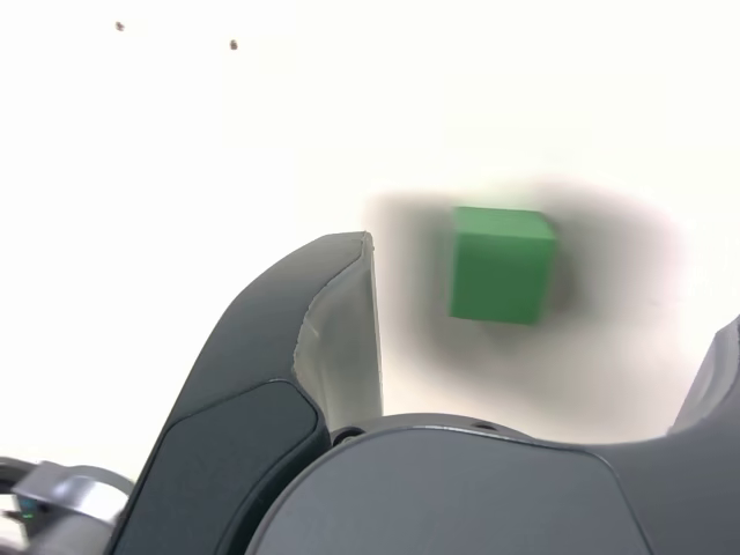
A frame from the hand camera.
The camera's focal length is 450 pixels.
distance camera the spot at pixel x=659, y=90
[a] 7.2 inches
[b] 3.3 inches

a

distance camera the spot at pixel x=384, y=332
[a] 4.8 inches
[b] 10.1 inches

b

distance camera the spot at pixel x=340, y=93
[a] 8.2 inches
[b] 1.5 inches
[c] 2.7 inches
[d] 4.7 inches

a

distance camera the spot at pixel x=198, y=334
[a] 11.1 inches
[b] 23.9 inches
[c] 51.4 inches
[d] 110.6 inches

a

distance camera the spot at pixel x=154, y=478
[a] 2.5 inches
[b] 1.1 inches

a

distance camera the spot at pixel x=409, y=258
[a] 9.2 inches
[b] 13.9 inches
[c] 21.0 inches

a

